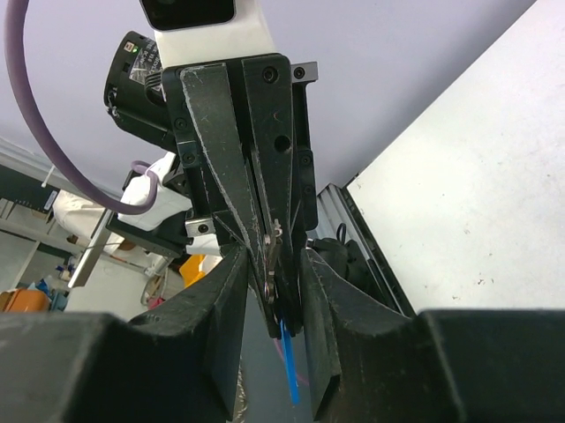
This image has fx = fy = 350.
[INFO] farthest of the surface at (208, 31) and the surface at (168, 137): surface at (168, 137)
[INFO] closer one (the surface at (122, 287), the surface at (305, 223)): surface at (305, 223)
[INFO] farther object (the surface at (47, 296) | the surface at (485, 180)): surface at (47, 296)
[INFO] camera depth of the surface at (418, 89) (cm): 73
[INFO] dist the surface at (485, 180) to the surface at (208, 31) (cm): 52
